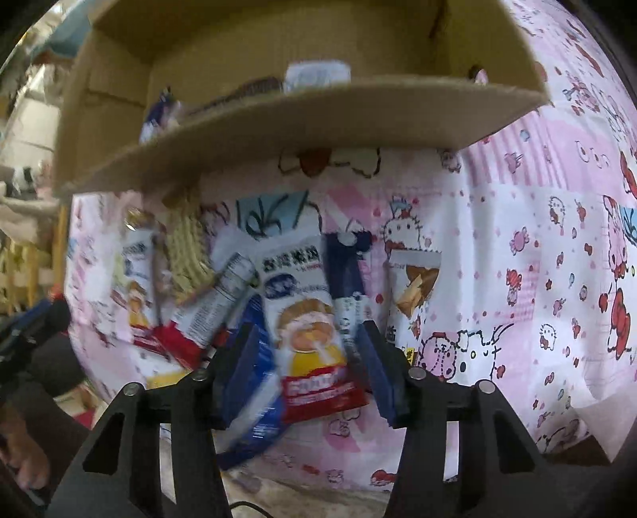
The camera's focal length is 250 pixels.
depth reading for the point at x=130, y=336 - 7.1 inches
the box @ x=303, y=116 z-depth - 2.9 inches
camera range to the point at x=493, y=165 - 4.3 inches
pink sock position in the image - pink sock not visible
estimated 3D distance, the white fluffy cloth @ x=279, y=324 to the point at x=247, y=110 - not visible
